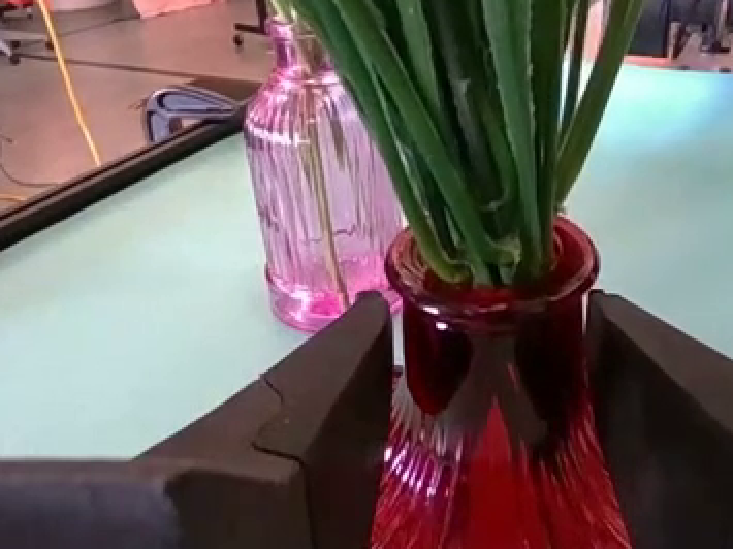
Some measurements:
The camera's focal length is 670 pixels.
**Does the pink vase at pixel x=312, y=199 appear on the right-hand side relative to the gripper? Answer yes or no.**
no

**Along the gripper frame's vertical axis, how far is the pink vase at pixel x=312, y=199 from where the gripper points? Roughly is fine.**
3 cm down

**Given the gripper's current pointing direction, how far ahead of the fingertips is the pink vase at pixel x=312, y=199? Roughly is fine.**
about 15 cm

